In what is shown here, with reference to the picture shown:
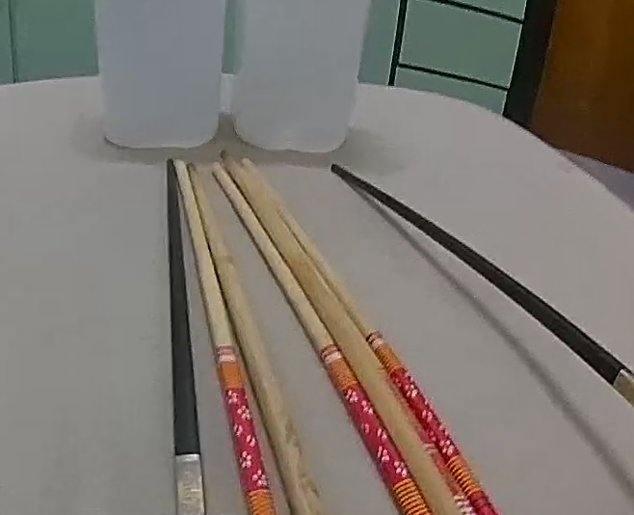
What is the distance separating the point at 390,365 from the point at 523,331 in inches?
2.72

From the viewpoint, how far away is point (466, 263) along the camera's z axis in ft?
0.79

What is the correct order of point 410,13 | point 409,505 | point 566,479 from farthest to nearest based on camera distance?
point 410,13 > point 566,479 > point 409,505

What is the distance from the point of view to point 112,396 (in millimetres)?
155

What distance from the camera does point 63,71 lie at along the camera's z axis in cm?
172.9

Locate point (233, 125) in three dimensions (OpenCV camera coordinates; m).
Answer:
(-0.047, -0.080, 0.349)

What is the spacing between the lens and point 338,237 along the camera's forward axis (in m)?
0.26

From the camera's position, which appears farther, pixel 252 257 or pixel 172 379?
pixel 252 257

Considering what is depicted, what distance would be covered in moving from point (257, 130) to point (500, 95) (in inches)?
64.80

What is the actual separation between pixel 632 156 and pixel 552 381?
267.9cm

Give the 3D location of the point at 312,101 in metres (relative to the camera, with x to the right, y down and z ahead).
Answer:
(0.000, -0.088, 0.325)

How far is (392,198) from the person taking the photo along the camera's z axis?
0.29 meters

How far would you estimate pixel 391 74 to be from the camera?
1761mm

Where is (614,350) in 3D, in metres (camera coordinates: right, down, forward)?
(0.126, 0.031, 0.223)

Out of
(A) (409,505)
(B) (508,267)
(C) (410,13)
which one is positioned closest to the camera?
(A) (409,505)

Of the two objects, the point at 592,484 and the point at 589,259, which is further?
the point at 589,259

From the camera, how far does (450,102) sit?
51.4 centimetres

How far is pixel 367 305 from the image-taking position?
216mm

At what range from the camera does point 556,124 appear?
237.2 centimetres

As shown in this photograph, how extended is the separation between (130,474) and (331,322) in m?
0.09

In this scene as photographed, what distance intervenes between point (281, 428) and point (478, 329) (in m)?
0.10

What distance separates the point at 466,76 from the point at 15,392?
181.1 cm
